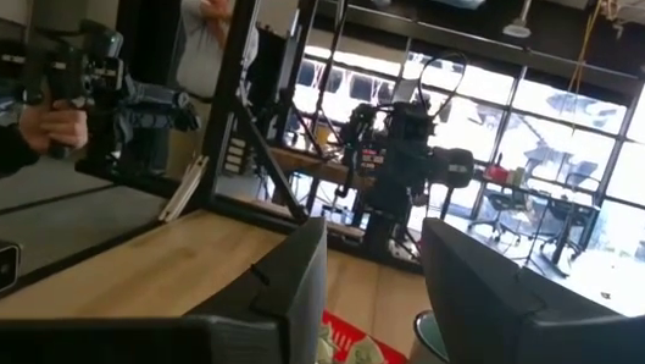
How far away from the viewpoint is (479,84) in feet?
13.674

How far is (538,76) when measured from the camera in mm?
4027

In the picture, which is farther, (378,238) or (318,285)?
(378,238)

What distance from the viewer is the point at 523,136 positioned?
162.01 inches

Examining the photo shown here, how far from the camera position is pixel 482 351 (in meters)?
0.073

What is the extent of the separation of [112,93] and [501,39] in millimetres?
4185

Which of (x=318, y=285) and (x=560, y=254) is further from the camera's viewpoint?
(x=560, y=254)

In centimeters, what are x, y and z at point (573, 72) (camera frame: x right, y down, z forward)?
(262.1, -113.9, 395.0)

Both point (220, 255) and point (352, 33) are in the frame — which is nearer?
point (220, 255)

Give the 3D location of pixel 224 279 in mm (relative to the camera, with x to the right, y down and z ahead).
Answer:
(-131, 131, 550)

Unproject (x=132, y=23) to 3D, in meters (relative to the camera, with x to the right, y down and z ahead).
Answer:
(-1.408, -1.174, 2.985)

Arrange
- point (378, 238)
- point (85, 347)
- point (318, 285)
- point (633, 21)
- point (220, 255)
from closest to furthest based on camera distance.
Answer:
1. point (85, 347)
2. point (318, 285)
3. point (220, 255)
4. point (378, 238)
5. point (633, 21)

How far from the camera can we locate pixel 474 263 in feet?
0.255

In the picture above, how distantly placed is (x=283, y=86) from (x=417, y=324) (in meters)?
2.383

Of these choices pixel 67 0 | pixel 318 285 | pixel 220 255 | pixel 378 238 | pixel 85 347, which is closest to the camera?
pixel 85 347

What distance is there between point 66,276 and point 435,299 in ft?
1.615

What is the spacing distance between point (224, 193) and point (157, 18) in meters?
2.589

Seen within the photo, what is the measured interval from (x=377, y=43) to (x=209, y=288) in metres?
4.093

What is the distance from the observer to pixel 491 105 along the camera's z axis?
4.171m

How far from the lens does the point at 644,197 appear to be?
150.01 inches

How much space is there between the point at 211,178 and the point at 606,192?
14.578 feet

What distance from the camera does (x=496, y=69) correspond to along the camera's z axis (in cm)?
411.9

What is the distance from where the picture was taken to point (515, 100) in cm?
410.0
